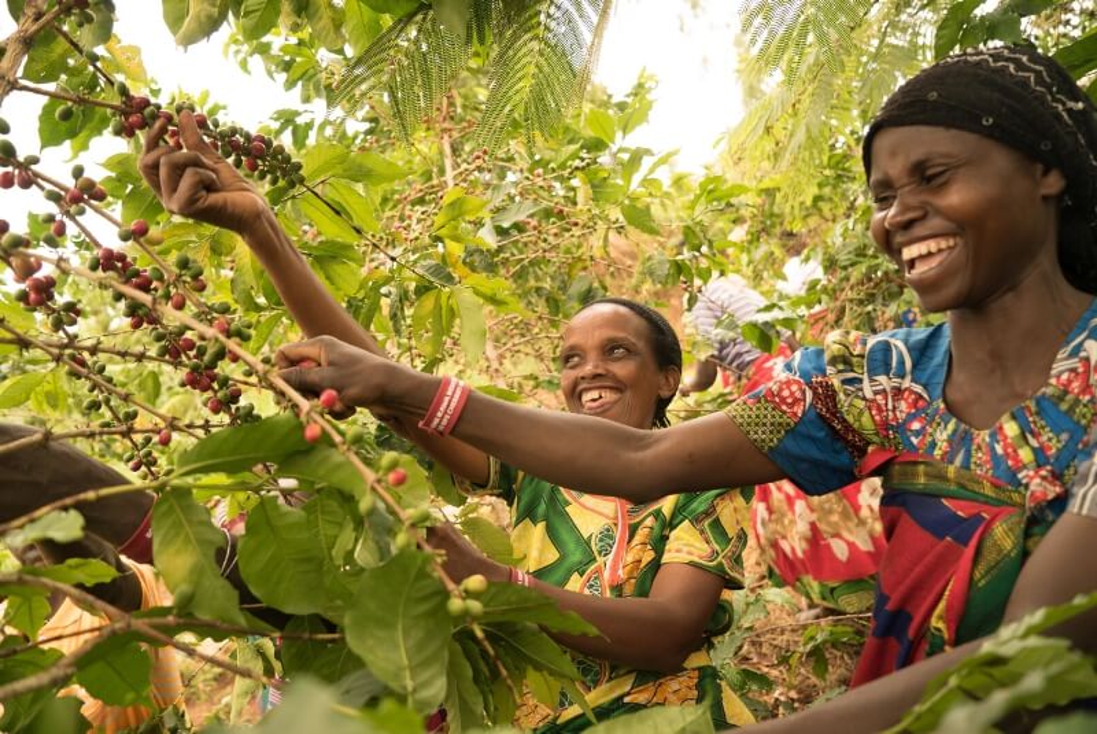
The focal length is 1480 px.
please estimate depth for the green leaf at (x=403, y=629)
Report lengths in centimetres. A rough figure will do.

Approx. 125 centimetres

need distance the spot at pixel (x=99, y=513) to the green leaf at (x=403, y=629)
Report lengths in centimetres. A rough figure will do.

Approx. 60 centimetres

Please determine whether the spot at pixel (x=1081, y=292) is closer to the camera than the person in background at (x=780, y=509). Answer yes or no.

Yes

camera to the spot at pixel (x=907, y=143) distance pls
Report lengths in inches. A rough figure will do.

Approx. 66 inches

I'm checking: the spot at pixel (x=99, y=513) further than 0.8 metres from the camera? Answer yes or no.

Yes

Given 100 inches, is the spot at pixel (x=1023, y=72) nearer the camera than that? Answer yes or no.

Yes

